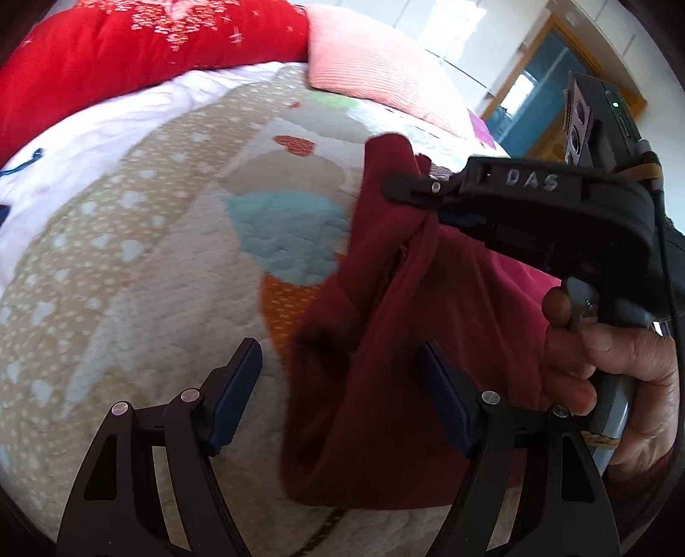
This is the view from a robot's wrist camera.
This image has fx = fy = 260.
Who's closer to the camera, the spot at column 508, row 342 or the spot at column 262, row 372? Reply in plain English.
=> The nearer one is the spot at column 262, row 372.
Compute the depth of the quilted bed cover located at column 150, row 279 in camera coordinates. [centimeters] Reply in plain English.
=> Depth: 11.6 cm.
Any pink pillow in view?
=> Yes.
